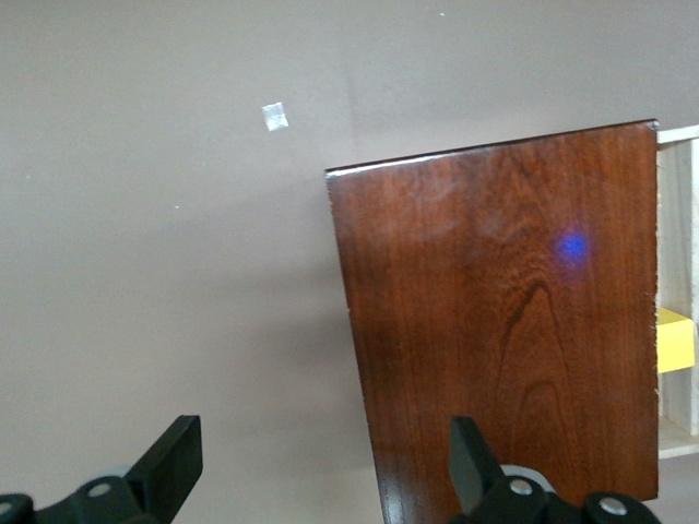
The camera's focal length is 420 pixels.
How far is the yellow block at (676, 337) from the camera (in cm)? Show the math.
True size ≈ 5.4 cm
Edge pixels: (676, 313), (676, 369)
Size in pixels = 369 - 313 = 56 px
Depth = focal length × true size / size in pixels = 420 × 5.4 / 56 = 40.5 cm
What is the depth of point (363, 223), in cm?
32.7
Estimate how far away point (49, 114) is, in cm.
49.7
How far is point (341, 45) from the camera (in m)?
0.489
